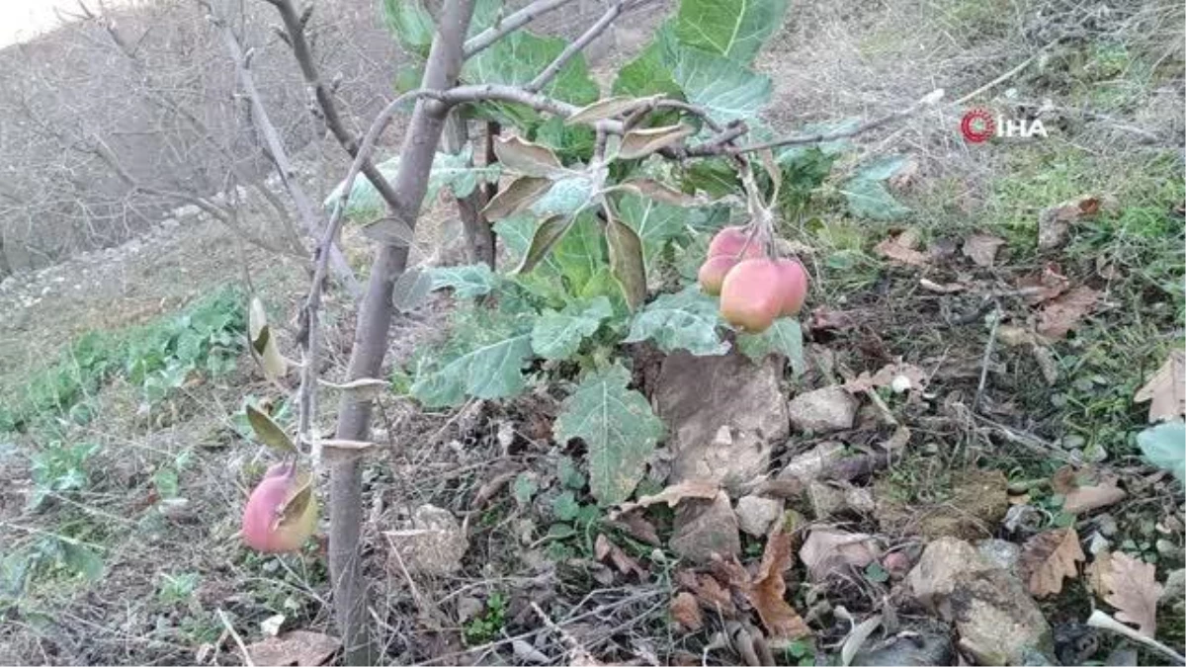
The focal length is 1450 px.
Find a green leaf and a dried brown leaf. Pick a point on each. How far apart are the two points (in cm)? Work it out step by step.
Green leaf: at (611, 432), depth ≈ 143.4 cm
Dried brown leaf: at (776, 591), depth ≈ 130.2 cm
Difference in the image plane ≈ 19.8 cm
Depth difference = 143.4 - 130.2 = 13.2 cm
Total distance = √(difference in the image plane² + depth difference²) = √(19.8² + 13.2²) = 23.8 cm
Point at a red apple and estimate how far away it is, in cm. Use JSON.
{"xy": [269, 513], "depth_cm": 97.2}
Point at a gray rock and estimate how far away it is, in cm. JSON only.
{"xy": [721, 415], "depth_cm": 150.3}
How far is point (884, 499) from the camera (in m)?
1.401
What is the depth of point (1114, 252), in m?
1.604
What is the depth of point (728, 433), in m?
1.480
